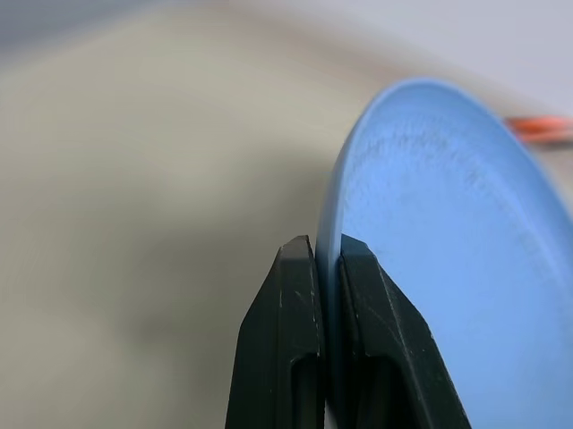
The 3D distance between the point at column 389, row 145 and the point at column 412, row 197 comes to 2.4 cm.
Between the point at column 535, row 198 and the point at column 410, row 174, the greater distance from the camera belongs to the point at column 535, row 198.
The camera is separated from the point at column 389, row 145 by 14.5 cm.
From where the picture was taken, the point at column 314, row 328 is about 6.2 cm away.
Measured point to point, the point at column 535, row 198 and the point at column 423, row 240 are 10.0 cm apart.
